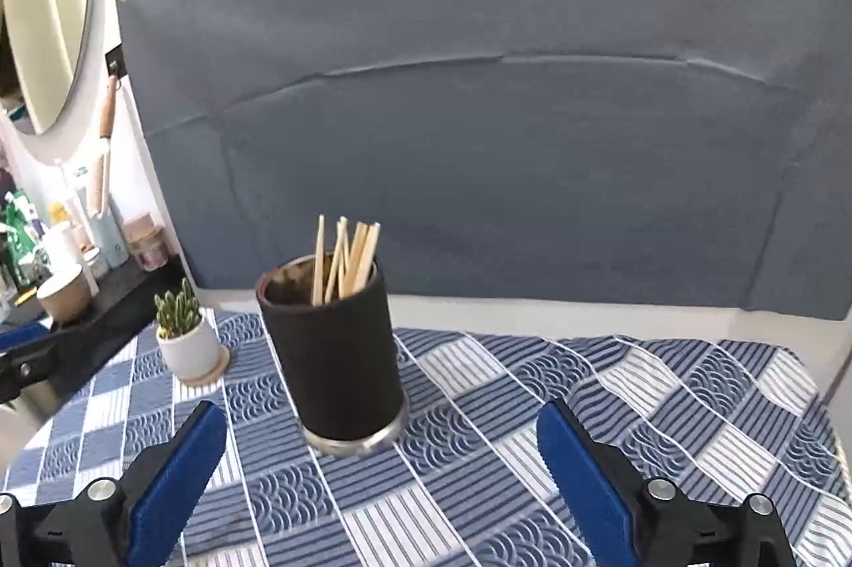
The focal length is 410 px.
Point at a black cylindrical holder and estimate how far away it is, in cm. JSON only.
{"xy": [335, 349], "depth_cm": 31.3}
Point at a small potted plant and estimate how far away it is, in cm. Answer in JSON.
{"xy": [190, 349], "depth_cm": 46.2}
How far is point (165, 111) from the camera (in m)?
0.56
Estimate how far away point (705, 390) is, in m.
0.32
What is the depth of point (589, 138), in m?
0.38
